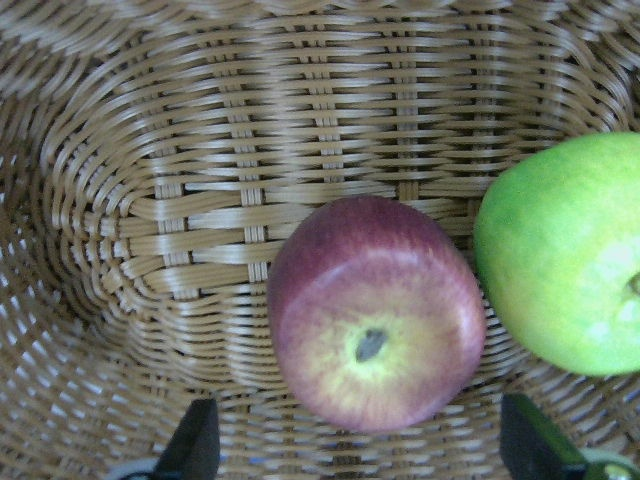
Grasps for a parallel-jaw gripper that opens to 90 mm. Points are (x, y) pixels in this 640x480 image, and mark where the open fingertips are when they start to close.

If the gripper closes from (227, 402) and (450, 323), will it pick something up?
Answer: No

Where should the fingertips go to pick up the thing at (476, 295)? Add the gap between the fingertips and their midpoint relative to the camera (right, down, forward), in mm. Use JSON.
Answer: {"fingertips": [[251, 343], [487, 254]], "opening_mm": 90, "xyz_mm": [16, 21, 166]}

